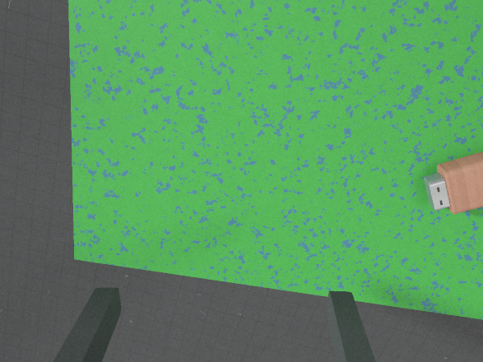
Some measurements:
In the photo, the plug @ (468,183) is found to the right of the gripper.
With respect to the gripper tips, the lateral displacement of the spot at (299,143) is 2.9 cm to the right.
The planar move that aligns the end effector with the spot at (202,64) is 1.2 cm to the left and 6.1 cm up.
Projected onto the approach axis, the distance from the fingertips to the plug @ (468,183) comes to 5.3 cm.
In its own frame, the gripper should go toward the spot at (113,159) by 5.4 cm to the left and 1.9 cm up.
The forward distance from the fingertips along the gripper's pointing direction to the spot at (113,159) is 6.8 cm.
